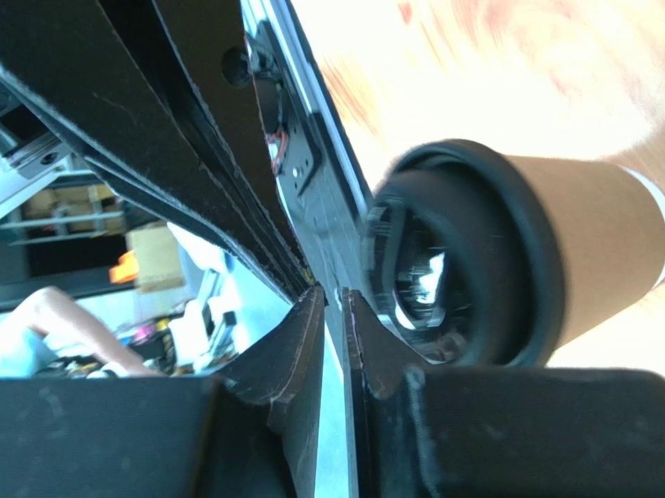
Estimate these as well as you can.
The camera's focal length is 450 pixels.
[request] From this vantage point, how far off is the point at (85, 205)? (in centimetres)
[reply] Maybe 431.7 cm.
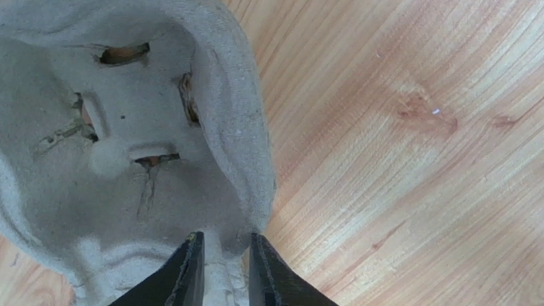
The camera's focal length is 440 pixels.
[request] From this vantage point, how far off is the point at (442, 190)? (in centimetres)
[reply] Maybe 19.8 cm.
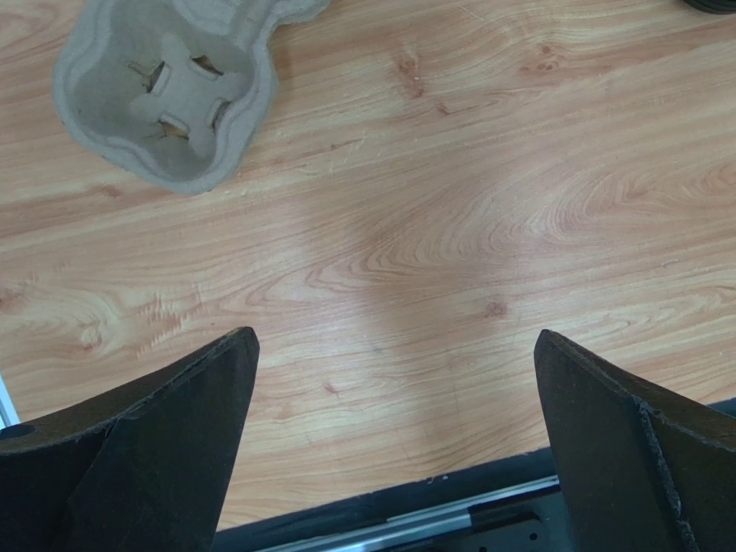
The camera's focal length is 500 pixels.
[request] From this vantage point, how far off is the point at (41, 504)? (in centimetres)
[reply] Maybe 6.2 cm.
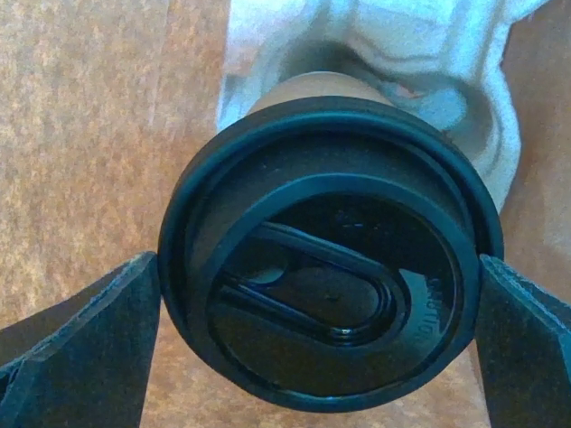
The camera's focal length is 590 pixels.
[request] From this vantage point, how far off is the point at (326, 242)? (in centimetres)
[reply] Maybe 13.2 cm.
